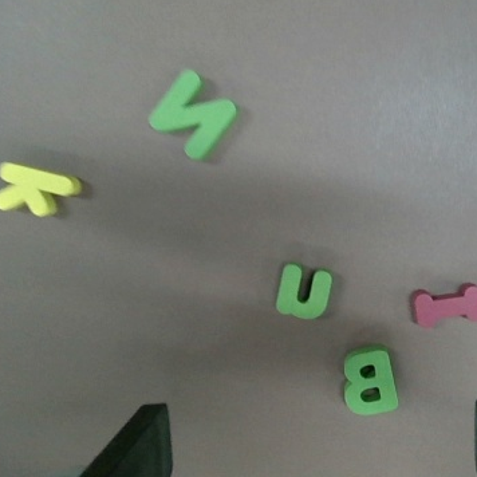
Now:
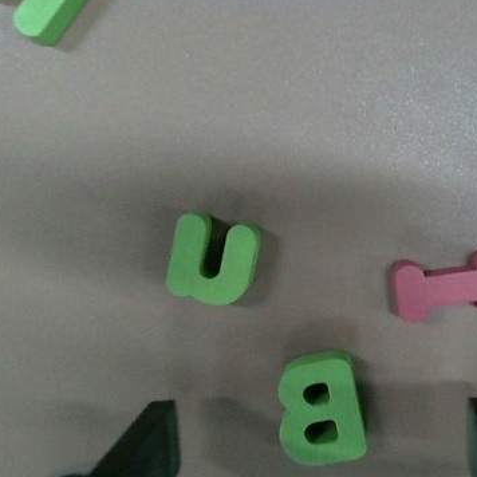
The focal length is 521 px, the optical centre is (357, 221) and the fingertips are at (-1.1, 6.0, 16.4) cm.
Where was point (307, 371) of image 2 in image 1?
[362, 358]
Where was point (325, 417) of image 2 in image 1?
[373, 386]
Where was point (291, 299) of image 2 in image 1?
[351, 312]
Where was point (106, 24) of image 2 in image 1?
[237, 147]
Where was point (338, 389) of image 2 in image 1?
[380, 369]
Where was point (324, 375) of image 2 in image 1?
[372, 360]
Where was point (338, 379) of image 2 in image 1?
[381, 363]
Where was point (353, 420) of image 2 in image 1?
[389, 387]
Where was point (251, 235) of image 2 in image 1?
[328, 277]
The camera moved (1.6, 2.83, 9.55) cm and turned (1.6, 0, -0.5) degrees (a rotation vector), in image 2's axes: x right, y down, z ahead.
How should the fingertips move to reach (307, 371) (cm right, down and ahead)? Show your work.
Same point in image 1: (362, 358)
Lens distortion: small
With the camera's turn undone = (362, 358) rotated by (-1.6, 0, 0.5) degrees = (361, 374)
Disparity in x = 361 - 307 = 54 px
Pixels from centre = 361 - 357 = 4 px
Depth = (focal length × move right - pixels from centre × move ahead) / disparity = (521 × 1.6 - 4 × 9.55) / 54 = (833.6 - 38.2) / 54 = 795.4 / 54 = 14.7 cm
Right of the camera = (x - centre x) × depth / focal length = (307 - 357) × 14.7 / 521 = -1.4 cm
Down from the camera = (y - centre y) × depth / focal length = (371 - 221) × 14.7 / 521 = 4.2 cm
From the fingertips = (right, down, depth) - fingertips = (-1.4, 4.2, 14.7) - (-1.1, 6.0, 16.4) = (-0.3, -1.8, -1.7) cm
Between the fingers? no
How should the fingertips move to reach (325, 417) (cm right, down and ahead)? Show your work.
Same point in image 1: (373, 386)
Lens distortion: small
With the camera's turn undone = (373, 386) rotated by (-1.6, 0, 0.5) degrees = (372, 402)
Disparity in x = 372 - 325 = 47 px
Pixels from centre = 372 - 357 = 15 px
Depth = (focal length × move right - pixels from centre × move ahead) / disparity = (521 × 1.6 - 15 × 9.55) / 47 = (833.6 - 143.25) / 47 = 690.35 / 47 = 14.7 cm
Right of the camera = (x - centre x) × depth / focal length = (325 - 357) × 14.7 / 521 = -0.9 cm
Down from the camera = (y - centre y) × depth / focal length = (417 - 221) × 14.7 / 521 = 5.5 cm
From the fingertips = (right, down, depth) - fingertips = (-0.9, 5.5, 14.7) - (-1.1, 6.0, 16.4) = (0.2, -0.5, -1.7) cm
Between the fingers? yes
